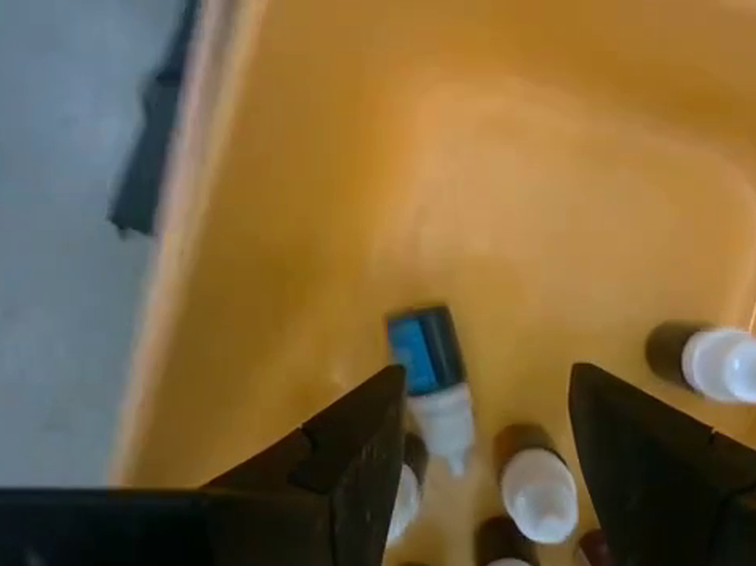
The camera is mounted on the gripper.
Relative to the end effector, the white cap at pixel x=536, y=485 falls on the right.
